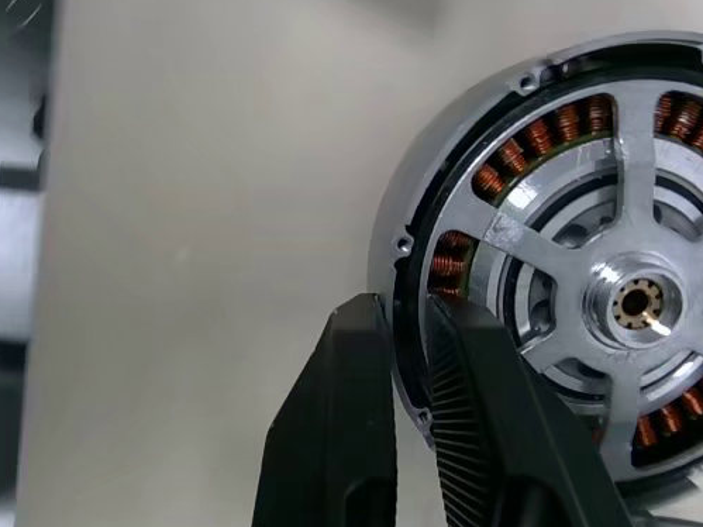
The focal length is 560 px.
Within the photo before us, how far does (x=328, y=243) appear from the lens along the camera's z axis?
12.2 cm

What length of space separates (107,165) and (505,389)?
0.089 meters

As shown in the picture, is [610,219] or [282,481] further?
[610,219]

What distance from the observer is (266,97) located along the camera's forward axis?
119 mm

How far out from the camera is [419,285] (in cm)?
10.8

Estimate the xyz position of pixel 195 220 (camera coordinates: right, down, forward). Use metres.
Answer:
(-0.033, -0.009, 0.116)

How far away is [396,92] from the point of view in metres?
0.126

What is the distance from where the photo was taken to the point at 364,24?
124mm

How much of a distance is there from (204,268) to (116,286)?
18 mm

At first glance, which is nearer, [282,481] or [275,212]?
[282,481]

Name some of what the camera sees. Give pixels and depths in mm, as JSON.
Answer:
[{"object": "motor housing", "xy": [543, 134], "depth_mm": 104}, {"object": "spoked rotor", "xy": [633, 300], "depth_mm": 104}]

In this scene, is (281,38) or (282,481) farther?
(281,38)

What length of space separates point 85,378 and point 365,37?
94 millimetres

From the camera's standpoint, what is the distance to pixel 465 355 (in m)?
0.073

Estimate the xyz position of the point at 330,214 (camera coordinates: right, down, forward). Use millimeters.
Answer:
(-5, -11, 122)

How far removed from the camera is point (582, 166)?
10.3 centimetres

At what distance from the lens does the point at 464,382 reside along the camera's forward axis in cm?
7.1

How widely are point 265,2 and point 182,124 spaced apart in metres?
0.033
